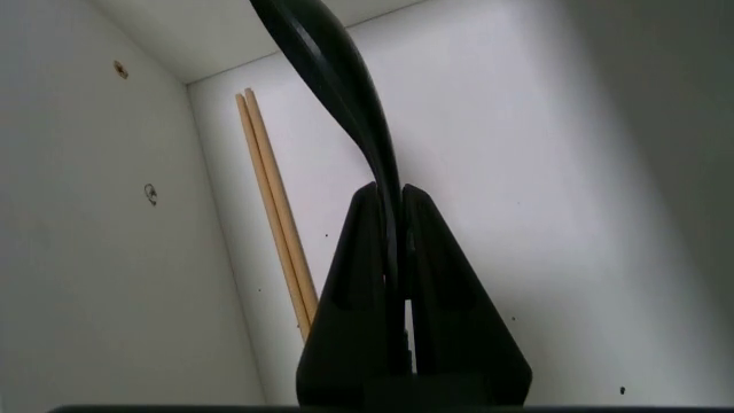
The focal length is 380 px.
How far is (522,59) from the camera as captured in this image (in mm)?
213

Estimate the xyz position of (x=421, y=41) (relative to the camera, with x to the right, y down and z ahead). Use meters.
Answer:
(0.035, -0.100, 0.223)

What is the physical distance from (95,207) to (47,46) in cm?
6.3

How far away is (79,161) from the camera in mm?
137

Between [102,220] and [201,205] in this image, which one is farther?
[201,205]

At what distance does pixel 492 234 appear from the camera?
0.20 meters

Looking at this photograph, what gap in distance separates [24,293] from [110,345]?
0.03 m

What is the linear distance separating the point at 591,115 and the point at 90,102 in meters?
0.24

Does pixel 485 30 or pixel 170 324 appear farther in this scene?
pixel 485 30

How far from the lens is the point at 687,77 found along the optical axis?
19.7cm

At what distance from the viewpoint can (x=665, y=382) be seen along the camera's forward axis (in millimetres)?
180

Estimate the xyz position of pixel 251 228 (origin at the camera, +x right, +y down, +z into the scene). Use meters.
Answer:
(-0.066, 0.012, 0.223)

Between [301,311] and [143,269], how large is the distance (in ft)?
0.28

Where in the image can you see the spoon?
[327,69]

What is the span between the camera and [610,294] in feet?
0.62

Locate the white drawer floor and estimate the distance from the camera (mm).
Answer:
(551, 172), 203 mm

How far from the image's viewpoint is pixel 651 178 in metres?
0.20

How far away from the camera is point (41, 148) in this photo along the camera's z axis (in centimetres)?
12.3

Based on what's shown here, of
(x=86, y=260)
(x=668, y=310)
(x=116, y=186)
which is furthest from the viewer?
(x=668, y=310)
